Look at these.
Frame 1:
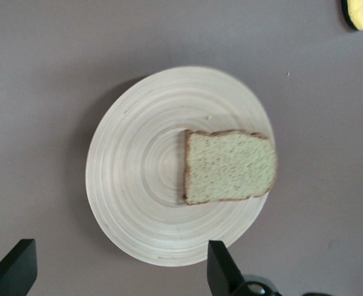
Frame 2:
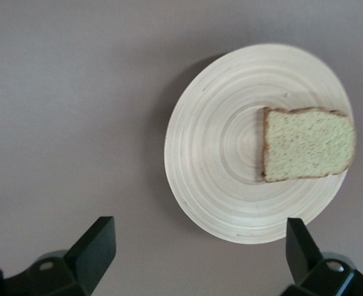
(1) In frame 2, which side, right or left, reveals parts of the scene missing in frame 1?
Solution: left
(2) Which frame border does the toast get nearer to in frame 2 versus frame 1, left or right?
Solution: right
